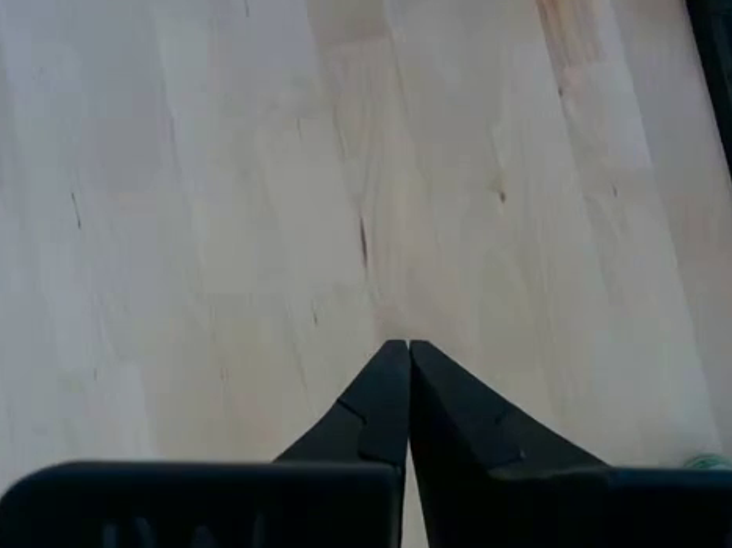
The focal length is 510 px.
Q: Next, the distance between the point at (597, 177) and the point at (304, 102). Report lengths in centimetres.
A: 18.7 cm
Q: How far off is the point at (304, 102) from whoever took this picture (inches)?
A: 12.3 in
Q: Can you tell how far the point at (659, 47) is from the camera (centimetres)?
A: 32.3 cm
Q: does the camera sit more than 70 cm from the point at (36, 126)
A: No
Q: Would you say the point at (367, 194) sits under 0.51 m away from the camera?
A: Yes
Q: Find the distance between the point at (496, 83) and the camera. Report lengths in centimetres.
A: 31.7 cm
